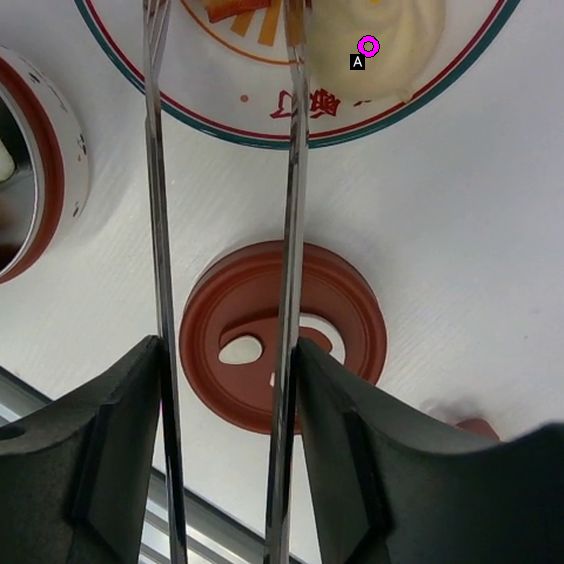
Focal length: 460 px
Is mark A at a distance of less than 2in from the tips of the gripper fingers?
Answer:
No.
